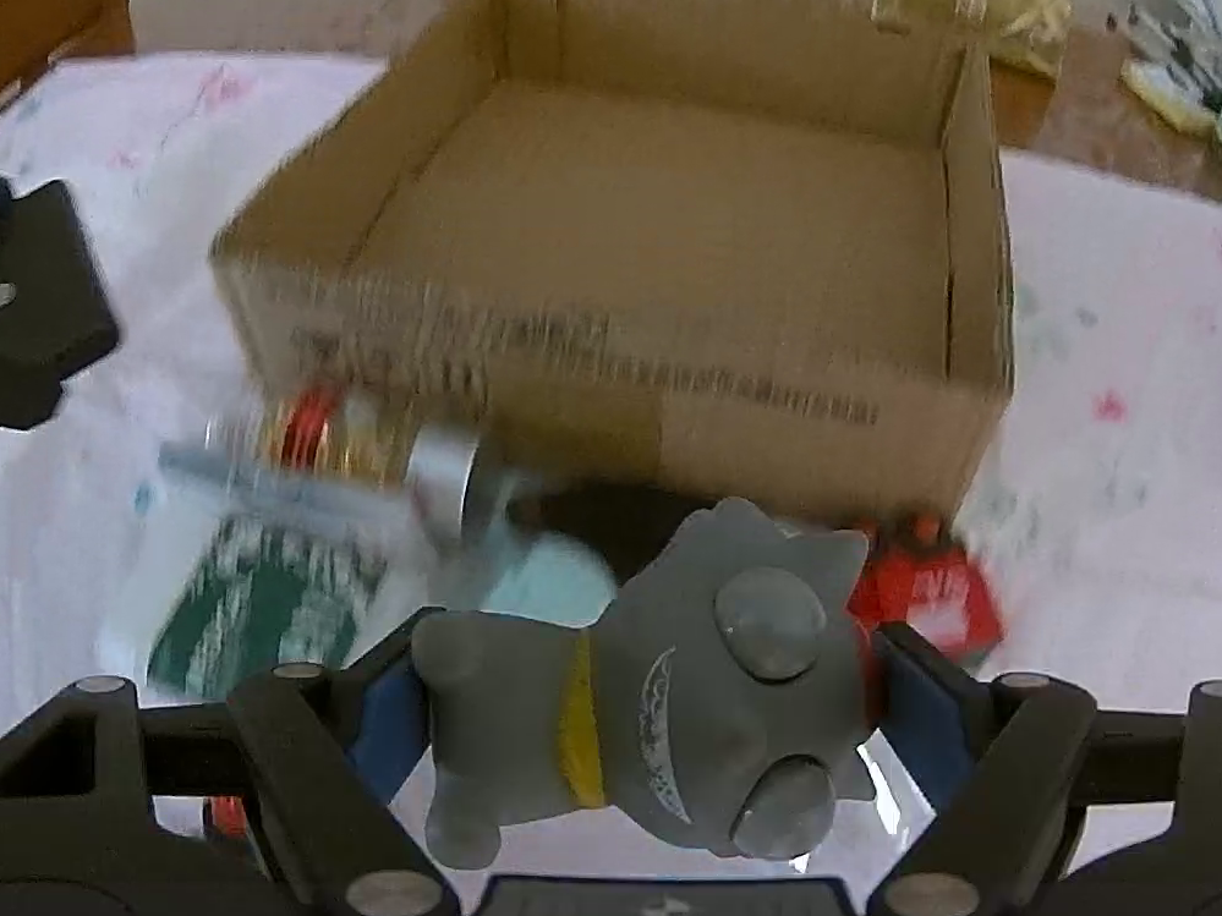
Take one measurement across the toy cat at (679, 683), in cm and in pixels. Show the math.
True span ≈ 5.7 cm
Edges: (433, 694), (866, 676)
Apparent span = √((866 - 433)² + (694 - 676)²) = 433 px
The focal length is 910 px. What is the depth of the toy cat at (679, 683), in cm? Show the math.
Distance from the camera = focal length · true span / apparent span = 910 · 5.7 / 433 = 12.0 cm
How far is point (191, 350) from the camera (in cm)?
33.7
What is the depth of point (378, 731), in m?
0.103
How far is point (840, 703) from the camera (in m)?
0.114
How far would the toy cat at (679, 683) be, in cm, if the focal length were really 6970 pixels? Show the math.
Distance from the camera = focal length · true span / apparent span = 6970 · 5.7 / 433 = 91.8 cm
